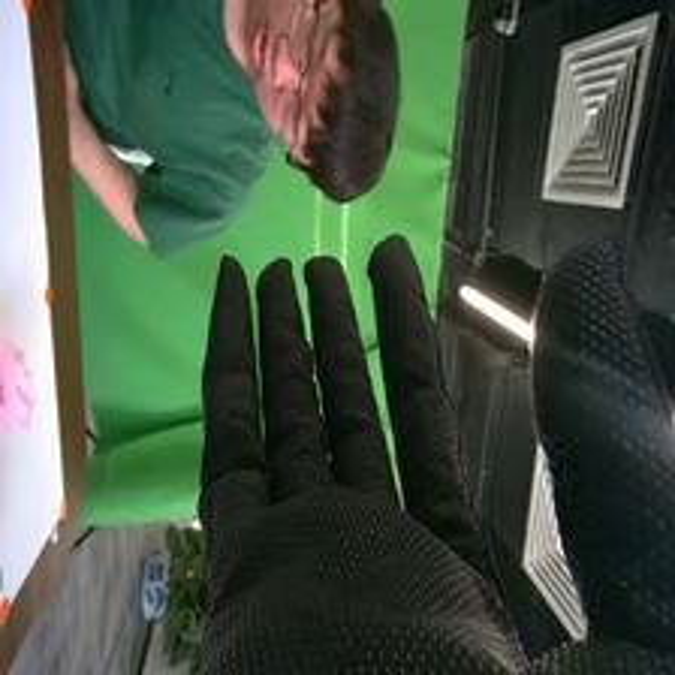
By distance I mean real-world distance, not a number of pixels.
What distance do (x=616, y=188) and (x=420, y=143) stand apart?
3.480 feet

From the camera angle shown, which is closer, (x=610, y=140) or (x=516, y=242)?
(x=610, y=140)

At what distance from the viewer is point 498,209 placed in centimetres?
257.9

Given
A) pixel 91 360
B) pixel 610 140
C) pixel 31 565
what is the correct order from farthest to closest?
pixel 610 140 > pixel 91 360 > pixel 31 565

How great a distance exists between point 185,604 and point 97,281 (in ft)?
7.21

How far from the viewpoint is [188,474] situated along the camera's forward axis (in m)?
1.43

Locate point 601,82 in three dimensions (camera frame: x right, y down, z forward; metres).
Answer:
(1.314, -0.717, 1.702)

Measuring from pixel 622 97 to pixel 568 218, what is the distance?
1.429 ft

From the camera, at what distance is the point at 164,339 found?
1341 millimetres

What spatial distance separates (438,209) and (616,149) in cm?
98.1

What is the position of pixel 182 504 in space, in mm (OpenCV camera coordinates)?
(-677, 407, 1449)

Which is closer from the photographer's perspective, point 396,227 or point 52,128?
point 52,128

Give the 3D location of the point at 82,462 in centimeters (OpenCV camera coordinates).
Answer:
(-31.6, 8.8, 41.3)

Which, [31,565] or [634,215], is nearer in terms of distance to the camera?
[31,565]

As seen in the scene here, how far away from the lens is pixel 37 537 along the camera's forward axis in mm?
328

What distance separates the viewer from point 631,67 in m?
1.66

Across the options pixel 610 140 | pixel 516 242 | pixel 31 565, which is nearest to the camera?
pixel 31 565

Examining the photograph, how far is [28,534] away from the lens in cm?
31.5

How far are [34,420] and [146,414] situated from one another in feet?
3.79

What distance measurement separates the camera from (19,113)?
29.6cm

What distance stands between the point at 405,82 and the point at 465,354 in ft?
5.45

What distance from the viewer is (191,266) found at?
1.34 meters

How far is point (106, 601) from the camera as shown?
194.1cm
